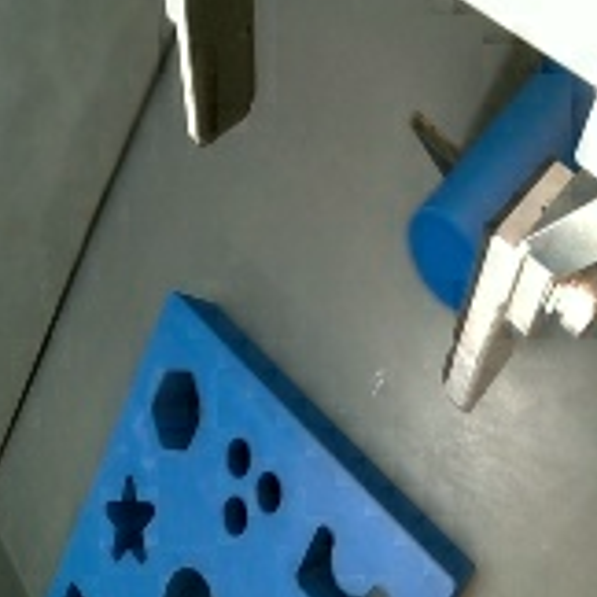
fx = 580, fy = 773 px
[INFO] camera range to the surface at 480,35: 14in
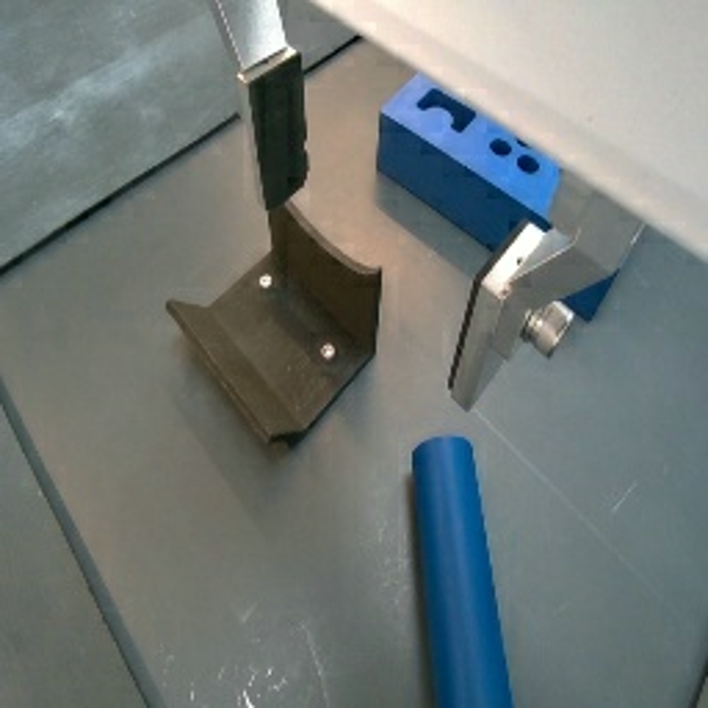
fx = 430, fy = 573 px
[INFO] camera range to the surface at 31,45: 15in
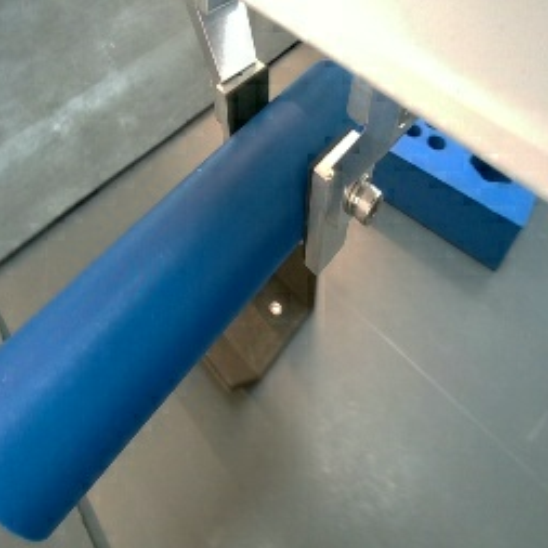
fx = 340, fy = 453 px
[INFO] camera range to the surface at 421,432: 11in
